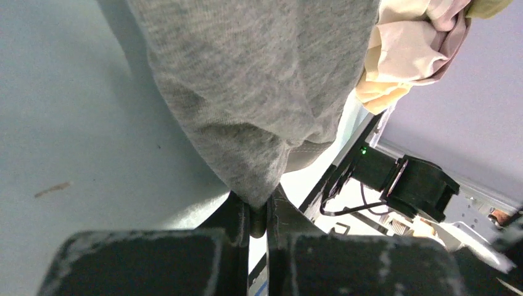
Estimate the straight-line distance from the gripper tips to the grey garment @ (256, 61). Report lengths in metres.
0.087 metres away.
